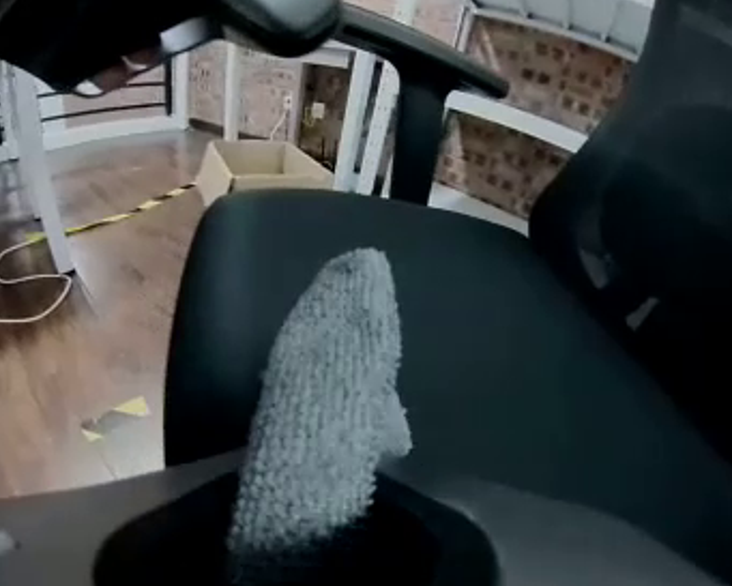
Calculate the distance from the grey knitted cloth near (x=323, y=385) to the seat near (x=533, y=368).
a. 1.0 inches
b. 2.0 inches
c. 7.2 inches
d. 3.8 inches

c.

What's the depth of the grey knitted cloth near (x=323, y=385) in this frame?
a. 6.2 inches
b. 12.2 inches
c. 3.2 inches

c.

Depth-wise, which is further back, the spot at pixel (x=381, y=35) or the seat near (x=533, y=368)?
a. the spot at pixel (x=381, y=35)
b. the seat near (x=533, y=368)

a.

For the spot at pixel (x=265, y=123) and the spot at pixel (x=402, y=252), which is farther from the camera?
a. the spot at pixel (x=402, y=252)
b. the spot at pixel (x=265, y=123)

b.

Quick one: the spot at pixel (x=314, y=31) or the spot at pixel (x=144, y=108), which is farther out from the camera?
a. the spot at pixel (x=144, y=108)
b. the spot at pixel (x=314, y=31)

a.

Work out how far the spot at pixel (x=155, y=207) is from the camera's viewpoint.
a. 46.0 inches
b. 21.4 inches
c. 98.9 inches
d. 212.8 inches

a.

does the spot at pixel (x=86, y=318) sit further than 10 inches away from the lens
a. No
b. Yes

b.

